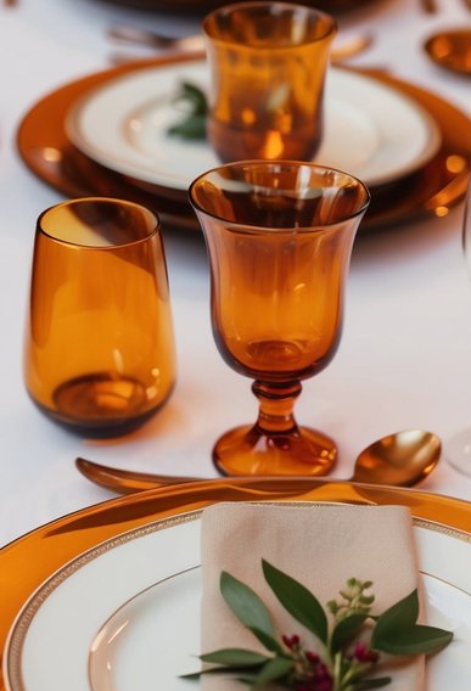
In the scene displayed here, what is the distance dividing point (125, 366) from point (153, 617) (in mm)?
233

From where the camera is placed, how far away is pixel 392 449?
935 millimetres

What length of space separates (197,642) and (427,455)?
9.1 inches

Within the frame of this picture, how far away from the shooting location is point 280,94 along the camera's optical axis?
115 centimetres

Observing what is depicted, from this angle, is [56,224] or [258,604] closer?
[258,604]

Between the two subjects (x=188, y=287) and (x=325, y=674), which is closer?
(x=325, y=674)

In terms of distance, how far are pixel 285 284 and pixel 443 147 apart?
0.43 meters

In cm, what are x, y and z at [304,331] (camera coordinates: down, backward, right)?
(-1, -89, 4)

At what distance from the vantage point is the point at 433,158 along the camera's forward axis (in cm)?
124

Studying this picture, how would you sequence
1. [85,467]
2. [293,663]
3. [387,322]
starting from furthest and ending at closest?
1. [387,322]
2. [85,467]
3. [293,663]

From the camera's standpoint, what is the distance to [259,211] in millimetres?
912

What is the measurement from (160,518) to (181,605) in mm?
67

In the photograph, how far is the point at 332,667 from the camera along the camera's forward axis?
0.70m

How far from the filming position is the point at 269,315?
884 mm

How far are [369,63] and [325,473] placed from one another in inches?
26.0

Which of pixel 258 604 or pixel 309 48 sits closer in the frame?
pixel 258 604

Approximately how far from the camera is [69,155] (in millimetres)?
1230

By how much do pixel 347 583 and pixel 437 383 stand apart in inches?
11.6

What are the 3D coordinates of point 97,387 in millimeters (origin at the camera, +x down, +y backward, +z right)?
(25, -966, -82)

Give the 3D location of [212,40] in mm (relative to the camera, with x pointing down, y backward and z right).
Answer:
(-216, -1137, -16)

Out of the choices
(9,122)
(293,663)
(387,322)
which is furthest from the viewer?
(9,122)

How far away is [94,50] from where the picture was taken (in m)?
1.52

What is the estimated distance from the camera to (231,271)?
2.85ft
